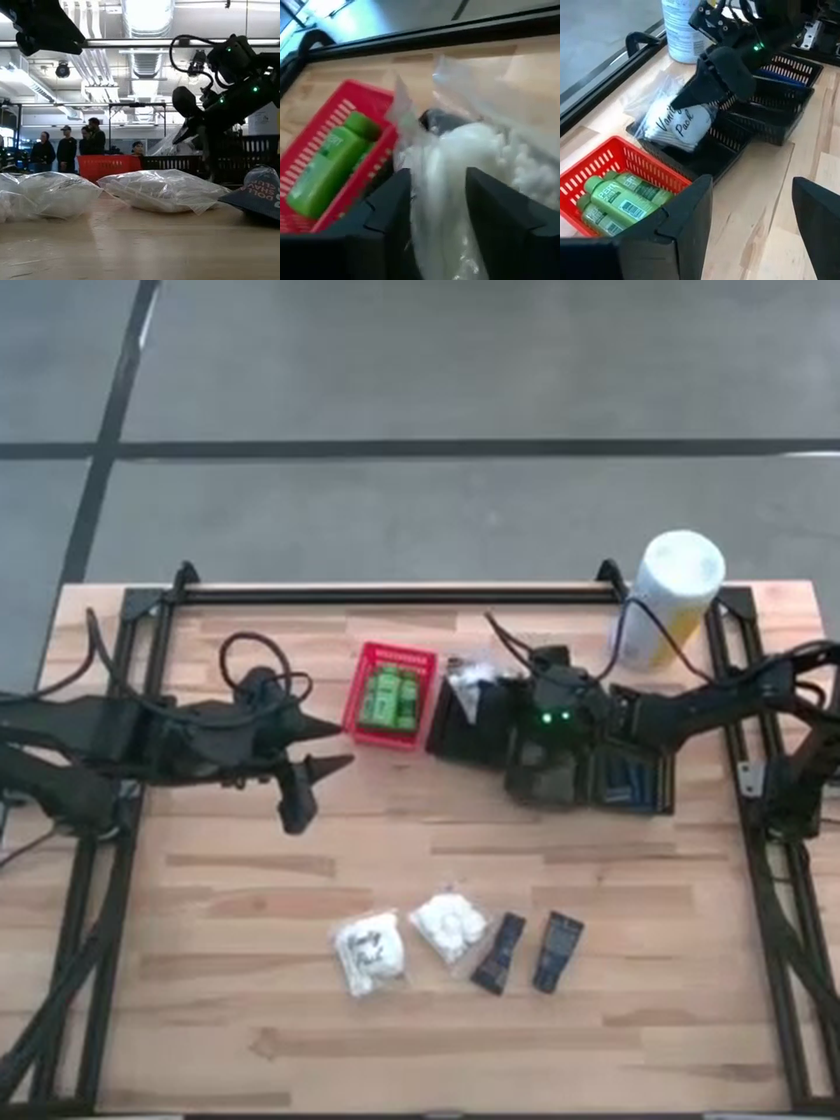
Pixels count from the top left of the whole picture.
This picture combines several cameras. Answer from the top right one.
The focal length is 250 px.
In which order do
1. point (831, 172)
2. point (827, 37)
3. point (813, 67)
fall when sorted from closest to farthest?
point (831, 172), point (813, 67), point (827, 37)

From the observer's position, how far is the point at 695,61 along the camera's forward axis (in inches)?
22.25

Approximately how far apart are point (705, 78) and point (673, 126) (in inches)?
3.47

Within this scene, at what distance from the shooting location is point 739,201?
0.349m

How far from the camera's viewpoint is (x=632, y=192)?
12.32 inches

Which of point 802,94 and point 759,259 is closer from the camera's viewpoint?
point 759,259

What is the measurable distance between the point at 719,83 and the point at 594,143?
23.6cm

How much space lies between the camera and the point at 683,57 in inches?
22.10

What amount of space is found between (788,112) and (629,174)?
0.935ft

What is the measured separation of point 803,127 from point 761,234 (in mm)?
216

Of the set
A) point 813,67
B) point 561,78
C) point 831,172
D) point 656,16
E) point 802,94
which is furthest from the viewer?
point 656,16

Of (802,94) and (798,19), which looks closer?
(798,19)

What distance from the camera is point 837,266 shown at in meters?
0.066

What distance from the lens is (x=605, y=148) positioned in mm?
353

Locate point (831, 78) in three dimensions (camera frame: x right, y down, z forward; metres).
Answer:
(0.293, -0.139, 0.533)

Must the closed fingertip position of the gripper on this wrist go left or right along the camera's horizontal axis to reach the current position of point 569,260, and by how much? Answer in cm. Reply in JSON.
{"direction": "left", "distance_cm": 4.2}

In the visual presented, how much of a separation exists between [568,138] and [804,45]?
53.0 cm

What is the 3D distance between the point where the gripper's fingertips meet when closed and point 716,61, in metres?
0.187

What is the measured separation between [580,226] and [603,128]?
210 mm

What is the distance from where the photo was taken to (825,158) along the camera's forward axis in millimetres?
391

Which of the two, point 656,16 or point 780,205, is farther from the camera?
point 656,16

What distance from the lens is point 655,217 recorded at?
70 mm

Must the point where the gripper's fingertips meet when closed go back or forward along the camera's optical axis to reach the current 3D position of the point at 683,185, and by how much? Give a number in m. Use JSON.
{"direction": "forward", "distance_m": 0.206}

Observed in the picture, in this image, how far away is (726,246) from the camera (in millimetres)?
309

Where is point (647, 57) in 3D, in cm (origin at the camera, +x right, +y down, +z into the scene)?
(-11.5, -18.5, 58.0)

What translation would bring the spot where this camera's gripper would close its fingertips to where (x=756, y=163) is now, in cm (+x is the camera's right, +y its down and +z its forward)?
(6.6, 1.6, 28.4)

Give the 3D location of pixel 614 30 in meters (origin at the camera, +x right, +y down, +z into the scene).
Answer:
(-0.807, -1.047, 2.506)
